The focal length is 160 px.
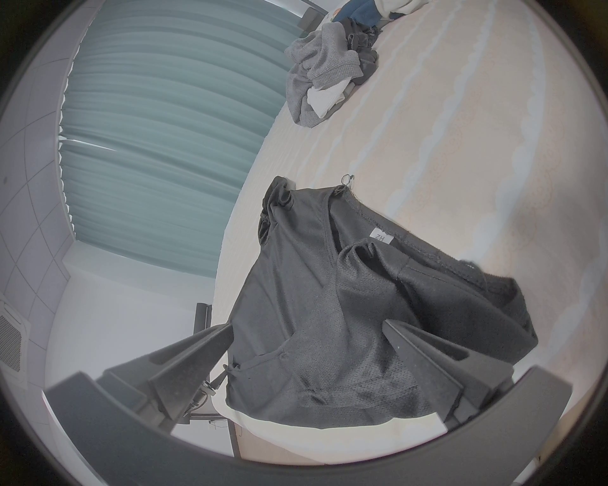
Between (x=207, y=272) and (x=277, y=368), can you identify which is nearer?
(x=277, y=368)

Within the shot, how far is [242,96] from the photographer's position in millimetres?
1014

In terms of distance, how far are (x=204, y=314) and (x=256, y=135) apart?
7.652ft

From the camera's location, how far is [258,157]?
0.956 metres

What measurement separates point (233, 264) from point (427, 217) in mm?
689

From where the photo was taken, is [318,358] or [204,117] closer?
[318,358]

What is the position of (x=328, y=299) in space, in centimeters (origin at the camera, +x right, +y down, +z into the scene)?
(2.4, 5.3, 15.1)

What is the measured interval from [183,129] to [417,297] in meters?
1.780

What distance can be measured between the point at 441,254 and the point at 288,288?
19.2cm

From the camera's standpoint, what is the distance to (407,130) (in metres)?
0.129

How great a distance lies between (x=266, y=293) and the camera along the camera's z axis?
11.48 inches

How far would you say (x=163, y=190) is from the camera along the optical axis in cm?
133.8

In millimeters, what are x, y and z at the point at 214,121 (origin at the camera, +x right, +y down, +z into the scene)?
(-757, -1033, 1085)

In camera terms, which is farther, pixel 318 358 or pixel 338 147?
pixel 338 147

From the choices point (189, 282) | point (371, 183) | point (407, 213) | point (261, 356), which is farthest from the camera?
point (189, 282)

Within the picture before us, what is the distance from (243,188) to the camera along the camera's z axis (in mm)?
1138

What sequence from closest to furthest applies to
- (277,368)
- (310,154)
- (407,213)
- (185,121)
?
(407,213), (277,368), (310,154), (185,121)

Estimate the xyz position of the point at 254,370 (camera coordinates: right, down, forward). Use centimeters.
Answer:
(-9.2, 23.7, 25.3)

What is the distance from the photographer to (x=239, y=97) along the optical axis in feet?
3.316

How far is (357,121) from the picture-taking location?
20.0cm

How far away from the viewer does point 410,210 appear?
0.118m

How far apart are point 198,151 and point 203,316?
208.2 cm

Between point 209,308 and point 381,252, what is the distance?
2.621 meters
